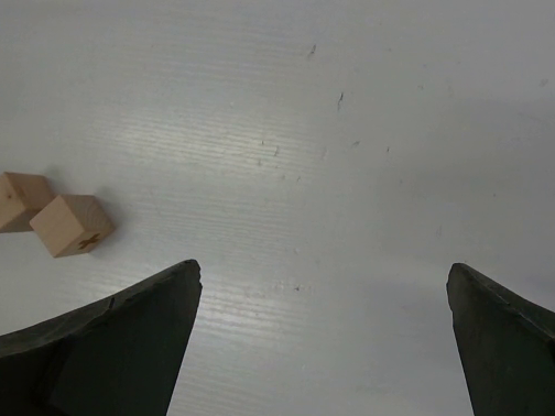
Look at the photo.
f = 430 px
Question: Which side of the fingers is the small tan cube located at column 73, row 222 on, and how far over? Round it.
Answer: Approximately 6 in to the left.

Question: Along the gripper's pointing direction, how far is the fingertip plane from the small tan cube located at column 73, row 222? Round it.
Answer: 3 in ahead.

